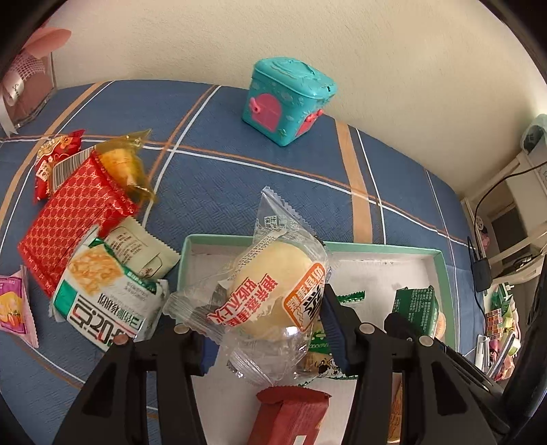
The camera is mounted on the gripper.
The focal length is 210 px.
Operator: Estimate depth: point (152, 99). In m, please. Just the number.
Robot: 0.201
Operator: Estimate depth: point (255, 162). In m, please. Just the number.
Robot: 0.200
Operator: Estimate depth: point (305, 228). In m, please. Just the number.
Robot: 0.111
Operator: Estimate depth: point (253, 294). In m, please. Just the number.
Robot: 0.089
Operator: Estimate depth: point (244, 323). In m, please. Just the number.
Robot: 0.088
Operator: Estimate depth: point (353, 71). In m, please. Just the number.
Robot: 0.240
